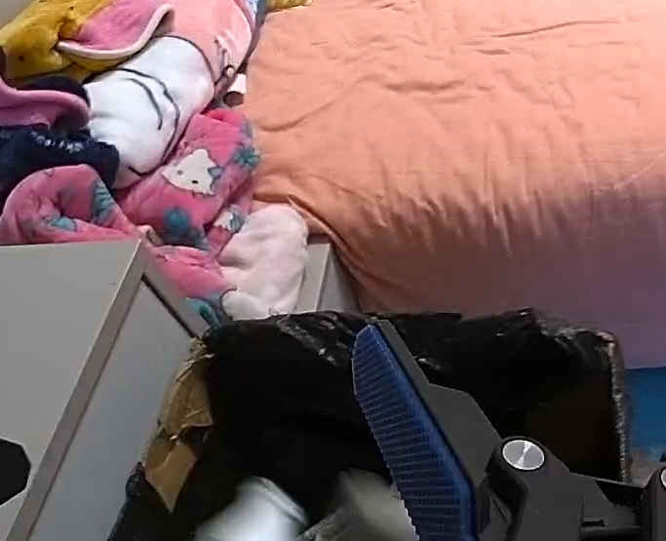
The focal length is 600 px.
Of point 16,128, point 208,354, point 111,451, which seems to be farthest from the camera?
point 16,128

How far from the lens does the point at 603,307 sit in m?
0.77

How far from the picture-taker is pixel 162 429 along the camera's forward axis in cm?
43.4

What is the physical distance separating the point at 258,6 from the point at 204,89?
14.18 inches

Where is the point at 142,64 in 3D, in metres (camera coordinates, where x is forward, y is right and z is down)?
(0.785, -0.265, -0.293)

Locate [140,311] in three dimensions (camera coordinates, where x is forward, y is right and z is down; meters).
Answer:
(0.416, -0.137, 0.031)

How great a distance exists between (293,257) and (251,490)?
339mm

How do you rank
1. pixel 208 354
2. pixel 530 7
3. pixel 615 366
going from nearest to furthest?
1. pixel 615 366
2. pixel 208 354
3. pixel 530 7

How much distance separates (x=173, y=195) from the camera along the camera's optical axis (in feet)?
2.33

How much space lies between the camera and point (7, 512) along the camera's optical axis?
29.9 cm

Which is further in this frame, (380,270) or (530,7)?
(530,7)

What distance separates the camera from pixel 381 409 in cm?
11.0

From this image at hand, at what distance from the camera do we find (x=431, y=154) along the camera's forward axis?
79.6 cm

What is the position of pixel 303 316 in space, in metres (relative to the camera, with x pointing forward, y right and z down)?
(0.461, -0.022, 0.035)

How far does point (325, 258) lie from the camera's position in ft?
2.62

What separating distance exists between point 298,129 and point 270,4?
1.404 ft

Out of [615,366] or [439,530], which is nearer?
[439,530]

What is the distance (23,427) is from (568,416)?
1.157 ft

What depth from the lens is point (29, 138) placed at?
580 millimetres

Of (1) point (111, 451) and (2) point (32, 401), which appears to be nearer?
(2) point (32, 401)

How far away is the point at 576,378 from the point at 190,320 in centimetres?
29.9

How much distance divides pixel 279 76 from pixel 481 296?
20.46 inches

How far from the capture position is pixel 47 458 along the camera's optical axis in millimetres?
323
